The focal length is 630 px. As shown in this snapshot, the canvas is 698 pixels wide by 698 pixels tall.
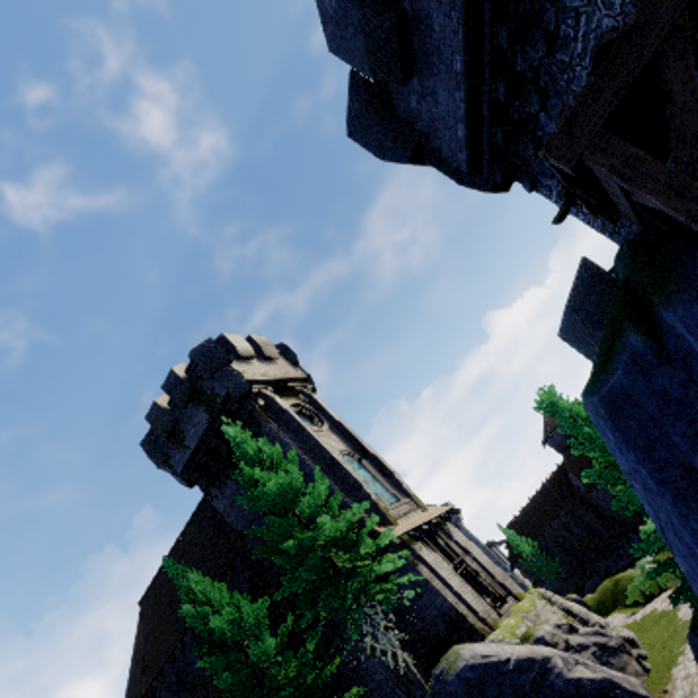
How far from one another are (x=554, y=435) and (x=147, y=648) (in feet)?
148

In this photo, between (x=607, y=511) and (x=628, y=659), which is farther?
(x=607, y=511)

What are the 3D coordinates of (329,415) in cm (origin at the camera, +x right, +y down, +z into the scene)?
(-101, 385, 3487)

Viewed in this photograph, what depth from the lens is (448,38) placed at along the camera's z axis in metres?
10.2

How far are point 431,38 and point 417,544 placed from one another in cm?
2272

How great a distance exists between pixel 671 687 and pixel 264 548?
50.7 feet

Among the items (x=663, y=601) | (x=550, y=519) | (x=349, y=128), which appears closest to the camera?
(x=349, y=128)

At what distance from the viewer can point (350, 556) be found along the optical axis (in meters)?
23.3

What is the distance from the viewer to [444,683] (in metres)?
20.3

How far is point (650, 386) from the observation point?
7344 millimetres

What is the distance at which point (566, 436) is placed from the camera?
64327 millimetres

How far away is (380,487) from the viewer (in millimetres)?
31725

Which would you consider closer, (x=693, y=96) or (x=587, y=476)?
(x=693, y=96)

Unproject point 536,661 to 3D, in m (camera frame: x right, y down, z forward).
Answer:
(6.42, 10.70, 20.29)

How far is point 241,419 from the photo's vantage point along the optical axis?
32.4 m

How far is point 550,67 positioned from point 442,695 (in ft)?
62.5

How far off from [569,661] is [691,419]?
17336 mm

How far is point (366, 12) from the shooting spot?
1061 cm

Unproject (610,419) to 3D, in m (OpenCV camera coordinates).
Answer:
(3.48, 0.95, 8.06)

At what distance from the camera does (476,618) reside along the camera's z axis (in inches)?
1020

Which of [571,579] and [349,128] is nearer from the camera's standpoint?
[349,128]

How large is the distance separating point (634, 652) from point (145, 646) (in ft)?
90.9

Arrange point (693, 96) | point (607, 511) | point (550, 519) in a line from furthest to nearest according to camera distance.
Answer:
point (550, 519)
point (607, 511)
point (693, 96)
